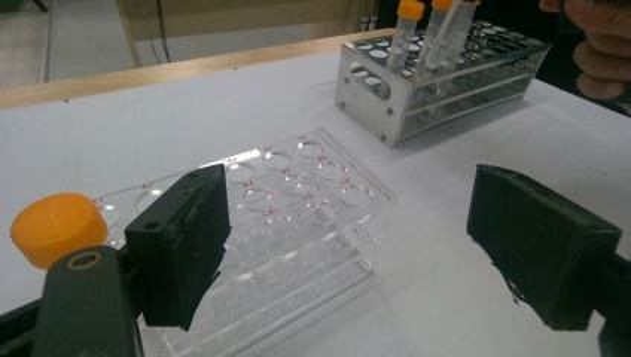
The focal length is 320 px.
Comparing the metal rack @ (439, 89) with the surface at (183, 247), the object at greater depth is the metal rack @ (439, 89).
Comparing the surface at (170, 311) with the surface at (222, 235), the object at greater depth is the surface at (222, 235).
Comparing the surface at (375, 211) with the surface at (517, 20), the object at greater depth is the surface at (517, 20).
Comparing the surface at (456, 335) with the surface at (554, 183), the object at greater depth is the surface at (554, 183).
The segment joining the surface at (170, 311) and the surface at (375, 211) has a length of twelve centimetres.
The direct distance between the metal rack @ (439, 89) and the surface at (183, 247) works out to thirty-one centimetres.
